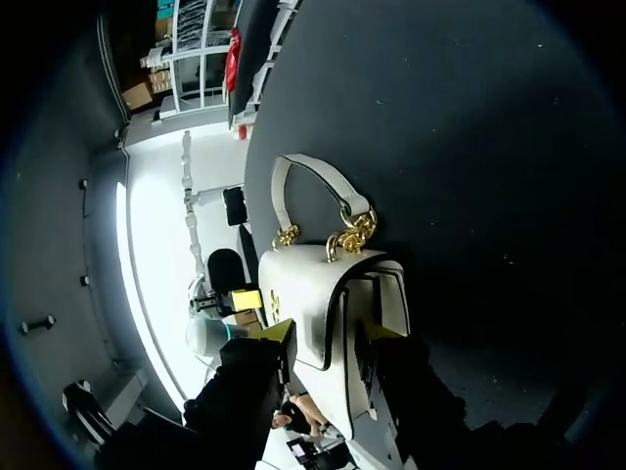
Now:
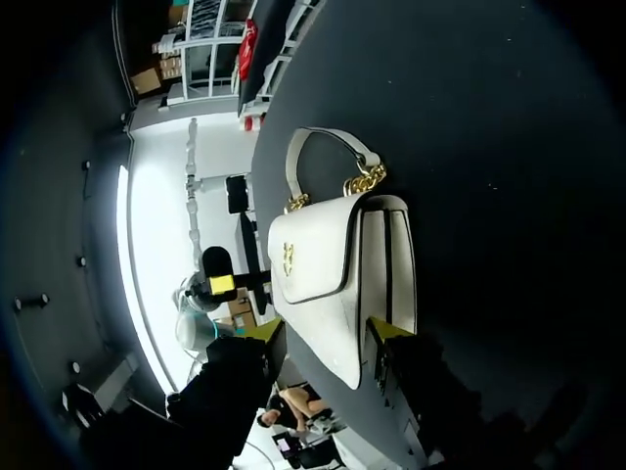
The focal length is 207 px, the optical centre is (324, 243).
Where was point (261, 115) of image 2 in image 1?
[253, 124]
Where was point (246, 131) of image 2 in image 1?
[241, 140]
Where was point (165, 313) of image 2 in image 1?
[172, 327]
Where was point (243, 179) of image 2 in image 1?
[240, 191]
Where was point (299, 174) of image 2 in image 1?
[287, 202]
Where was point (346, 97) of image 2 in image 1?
[329, 121]
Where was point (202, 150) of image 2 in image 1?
[198, 162]
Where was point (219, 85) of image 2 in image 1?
[211, 95]
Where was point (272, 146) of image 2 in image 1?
[261, 166]
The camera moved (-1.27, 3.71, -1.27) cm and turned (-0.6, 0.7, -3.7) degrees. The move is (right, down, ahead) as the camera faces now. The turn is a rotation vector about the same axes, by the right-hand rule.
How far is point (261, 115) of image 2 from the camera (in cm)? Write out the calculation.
Same point in image 1: (253, 124)
Lens distortion: too large to triangulate
Depth ~ 299.3 cm
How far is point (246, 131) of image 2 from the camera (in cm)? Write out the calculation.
Same point in image 1: (241, 140)
Lens distortion: too large to triangulate
Depth ~ 300.9 cm
